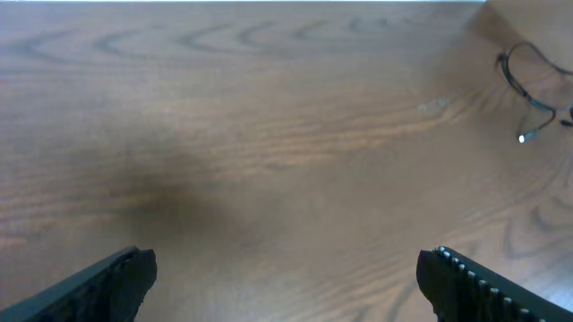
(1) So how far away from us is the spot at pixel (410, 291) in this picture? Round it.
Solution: 13 in.
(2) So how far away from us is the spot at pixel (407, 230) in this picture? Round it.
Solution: 15 in.
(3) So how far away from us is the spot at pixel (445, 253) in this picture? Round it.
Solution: 3 in.
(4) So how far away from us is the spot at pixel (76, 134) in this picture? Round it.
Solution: 13 in.
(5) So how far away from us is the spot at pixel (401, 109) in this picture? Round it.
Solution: 19 in.
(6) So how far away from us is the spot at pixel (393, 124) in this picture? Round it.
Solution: 18 in.
